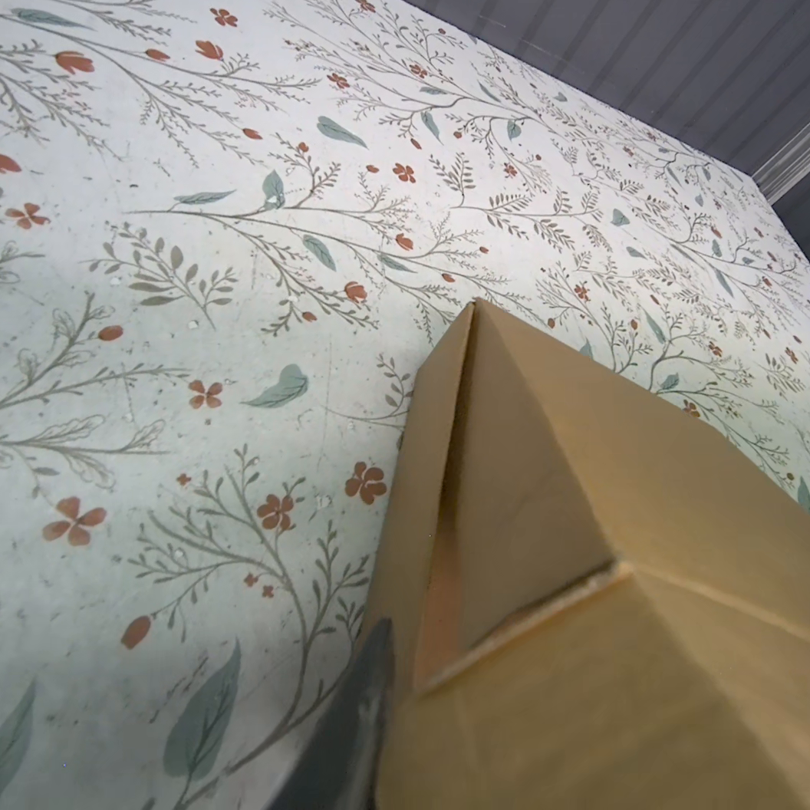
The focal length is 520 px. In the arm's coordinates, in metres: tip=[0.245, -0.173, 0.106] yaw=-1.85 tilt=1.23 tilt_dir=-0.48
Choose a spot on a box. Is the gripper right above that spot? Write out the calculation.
Box: at (567, 463)
Spot straight below the gripper: (462, 649)
Gap right in the image: about 0.015 m
Gap up in the image: about 0.030 m
Image right, in the arm's axes = (cos(yaw), sin(yaw)) = (cos(-1.85), sin(-1.85)) = (-0.276, -0.961)
Image up, in the arm's axes = (-sin(yaw), cos(yaw)) = (0.961, -0.276)
Move = gap right * image right + gap up * image up = 0.015 * (-0.276, -0.961) + 0.030 * (0.961, -0.276) = (0.025, -0.023) m
Goal = tip + move = (0.245, -0.173) + (0.025, -0.023) = (0.270, -0.196) m
Distance to move = sqrt(0.025^2 + (-0.023)^2) = 0.034 m
Lined up (within 0.02 m)? 0.034 >= 0.02, so no
